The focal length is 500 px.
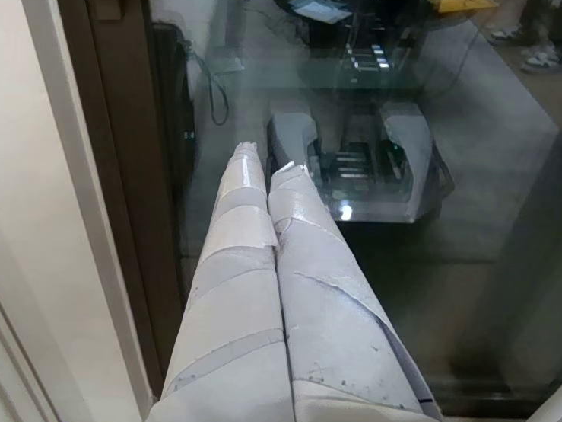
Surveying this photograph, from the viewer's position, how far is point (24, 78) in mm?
538

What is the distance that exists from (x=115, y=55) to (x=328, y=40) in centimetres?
27.3

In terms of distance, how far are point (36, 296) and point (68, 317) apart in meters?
0.08

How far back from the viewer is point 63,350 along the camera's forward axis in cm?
92.8

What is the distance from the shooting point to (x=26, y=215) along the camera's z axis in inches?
26.78

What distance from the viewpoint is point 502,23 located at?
2.079 feet

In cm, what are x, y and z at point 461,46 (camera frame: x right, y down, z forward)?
(22.1, -20.4, 65.2)

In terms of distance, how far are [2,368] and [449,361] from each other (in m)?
0.97

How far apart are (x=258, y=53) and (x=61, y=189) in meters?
0.32

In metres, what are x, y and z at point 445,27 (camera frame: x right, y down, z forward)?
(0.196, -0.222, 0.634)

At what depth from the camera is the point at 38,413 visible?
0.96 metres

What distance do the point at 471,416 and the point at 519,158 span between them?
0.80 m

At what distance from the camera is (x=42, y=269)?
0.76m

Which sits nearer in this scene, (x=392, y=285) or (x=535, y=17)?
(x=535, y=17)

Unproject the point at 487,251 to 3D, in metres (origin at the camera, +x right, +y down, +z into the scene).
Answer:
(0.363, 0.075, 0.930)

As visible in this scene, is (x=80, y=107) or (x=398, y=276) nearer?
(x=80, y=107)

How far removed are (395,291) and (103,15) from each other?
0.73 m

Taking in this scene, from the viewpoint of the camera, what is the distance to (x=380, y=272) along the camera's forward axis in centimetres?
96.4

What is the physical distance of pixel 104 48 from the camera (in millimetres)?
615

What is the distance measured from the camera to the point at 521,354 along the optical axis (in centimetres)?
120.0

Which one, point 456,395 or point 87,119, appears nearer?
point 87,119
